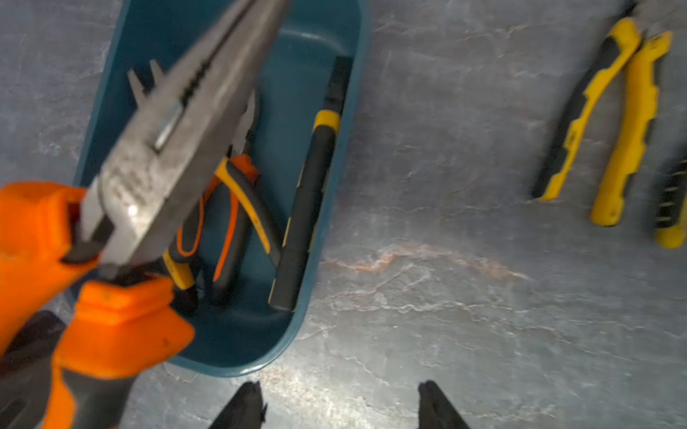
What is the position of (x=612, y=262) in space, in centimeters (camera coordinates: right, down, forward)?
(18.2, 3.1, 21.8)

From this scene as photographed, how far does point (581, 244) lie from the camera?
0.727 feet

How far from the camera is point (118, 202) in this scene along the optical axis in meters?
0.07

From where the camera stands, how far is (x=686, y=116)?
0.734ft

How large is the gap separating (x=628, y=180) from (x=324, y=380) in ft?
0.79

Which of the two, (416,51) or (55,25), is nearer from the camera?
(416,51)

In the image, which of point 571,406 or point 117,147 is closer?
point 117,147

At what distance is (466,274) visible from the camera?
0.23 metres

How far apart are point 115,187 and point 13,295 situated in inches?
1.53

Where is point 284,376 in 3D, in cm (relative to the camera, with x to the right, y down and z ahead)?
(-4.5, 11.5, 23.5)

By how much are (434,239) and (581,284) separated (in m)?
0.10

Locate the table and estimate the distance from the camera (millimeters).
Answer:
(466, 300), 226 millimeters

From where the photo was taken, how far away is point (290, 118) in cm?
25.0

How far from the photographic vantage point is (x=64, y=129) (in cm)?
27.8

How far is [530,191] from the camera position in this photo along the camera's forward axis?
0.751 feet

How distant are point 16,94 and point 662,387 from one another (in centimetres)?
55.9

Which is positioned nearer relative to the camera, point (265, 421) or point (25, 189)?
point (25, 189)

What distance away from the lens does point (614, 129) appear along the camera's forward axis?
227mm
